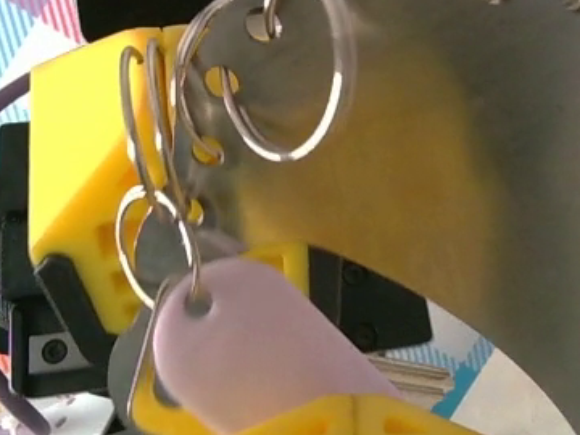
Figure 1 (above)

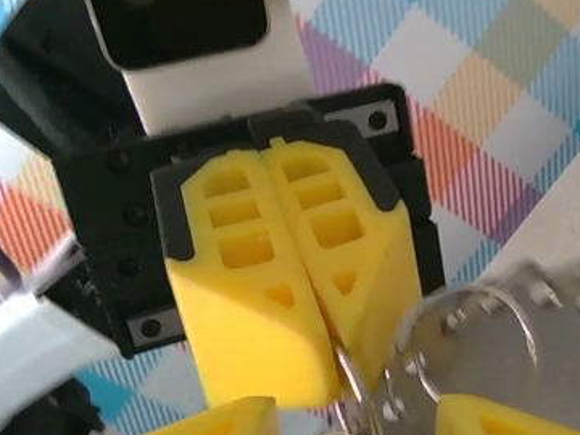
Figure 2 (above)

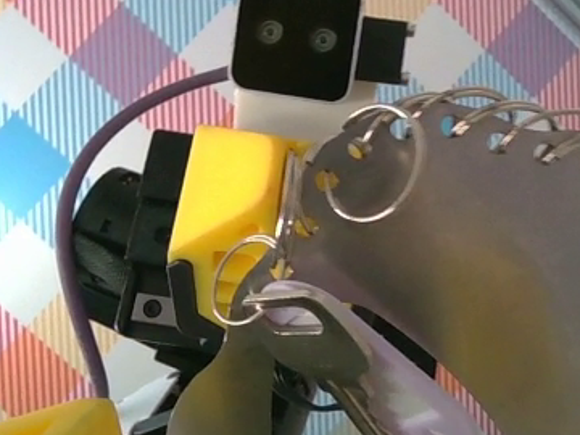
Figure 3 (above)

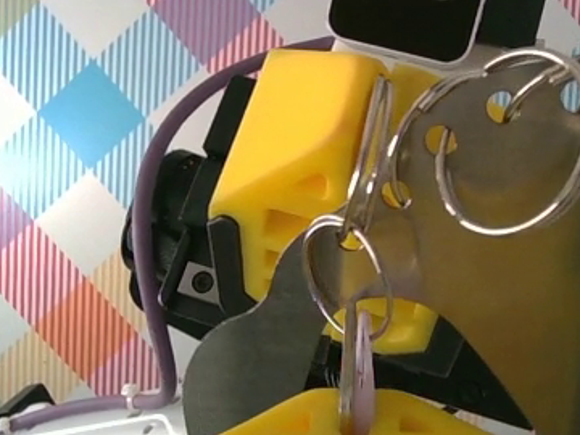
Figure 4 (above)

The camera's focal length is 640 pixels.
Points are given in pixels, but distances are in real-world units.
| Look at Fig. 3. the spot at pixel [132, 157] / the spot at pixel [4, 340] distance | 25.7 centimeters |
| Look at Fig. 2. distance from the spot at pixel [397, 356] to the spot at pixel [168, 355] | 76.5 centimeters |
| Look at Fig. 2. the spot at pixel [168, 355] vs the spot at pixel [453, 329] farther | the spot at pixel [168, 355] |
